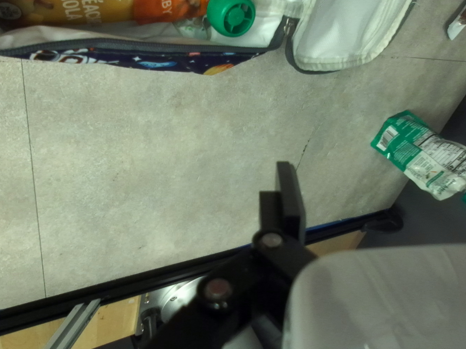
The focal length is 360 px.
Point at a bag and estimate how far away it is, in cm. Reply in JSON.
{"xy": [336, 20], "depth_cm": 32.0}
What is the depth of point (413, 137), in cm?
49.5
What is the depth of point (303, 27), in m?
0.285
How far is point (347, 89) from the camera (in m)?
0.435
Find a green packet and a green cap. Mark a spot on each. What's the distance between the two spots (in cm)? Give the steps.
Green packet: at (442, 165), depth ≈ 46.2 cm
Green cap: at (231, 6), depth ≈ 23.9 cm
Offset in the image plane ≈ 28.4 cm
Depth offset = 46.2 − 23.9 = 22.3 cm
Total distance = √(offset in the image plane² + depth offset²) = √(28.4² + 22.3²) = 36.1 cm
